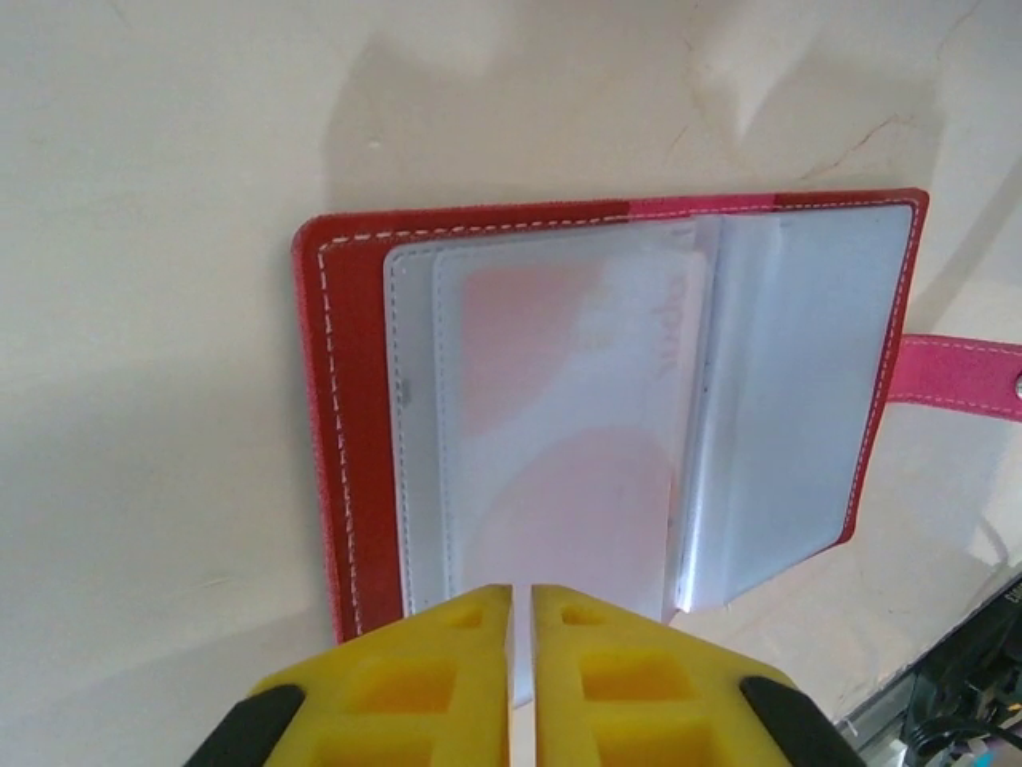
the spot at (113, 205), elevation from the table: 0 centimetres
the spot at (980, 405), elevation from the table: 2 centimetres
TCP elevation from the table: 3 centimetres
